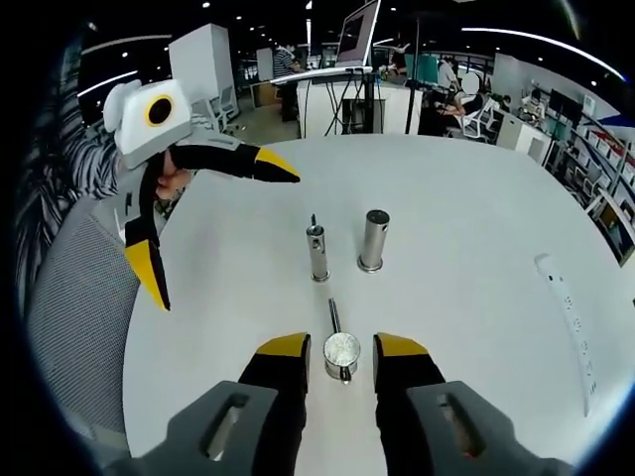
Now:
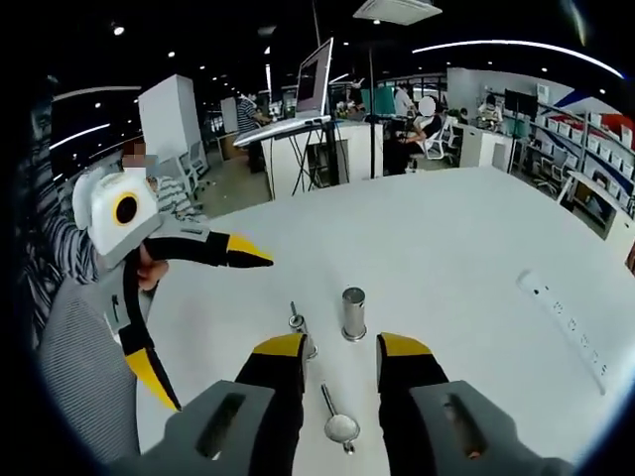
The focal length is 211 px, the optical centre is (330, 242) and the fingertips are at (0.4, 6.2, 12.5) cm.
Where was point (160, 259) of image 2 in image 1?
[183, 168]
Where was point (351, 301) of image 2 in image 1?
[374, 221]
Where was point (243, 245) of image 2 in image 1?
[272, 158]
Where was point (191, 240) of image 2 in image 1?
[220, 148]
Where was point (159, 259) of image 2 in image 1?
[182, 168]
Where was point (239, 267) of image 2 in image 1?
[265, 180]
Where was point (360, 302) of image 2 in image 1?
[384, 224]
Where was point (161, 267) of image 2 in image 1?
[183, 176]
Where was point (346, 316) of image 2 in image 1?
[365, 245]
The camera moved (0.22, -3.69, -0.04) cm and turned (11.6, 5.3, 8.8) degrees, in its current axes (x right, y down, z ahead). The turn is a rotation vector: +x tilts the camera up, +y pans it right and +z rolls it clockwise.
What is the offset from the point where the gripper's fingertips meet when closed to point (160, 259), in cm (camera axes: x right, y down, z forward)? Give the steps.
Same point in image 1: (183, 168)
Lens distortion: too large to triangulate
Depth by eye ~ 16.1 cm
Right of the camera ~ -17.2 cm
Down from the camera ~ 1.7 cm
Offset = (right, down, depth) - fingertips = (-17.2, 1.7, 16.1) - (0.4, 6.2, 12.5) = (-17.6, -4.5, 3.6) cm
If I closed now, would that point be between the fingertips? no
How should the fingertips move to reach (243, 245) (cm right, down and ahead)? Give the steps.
Same point in image 1: (272, 158)
Lens distortion: too large to triangulate
Depth by eye ~ 18.9 cm
Right of the camera ~ -8.3 cm
Down from the camera ~ 0.3 cm
Offset = (right, down, depth) - fingertips = (-8.3, 0.3, 18.9) - (0.4, 6.2, 12.5) = (-8.7, -5.9, 6.4) cm
If I closed now, would that point be between the fingertips? no
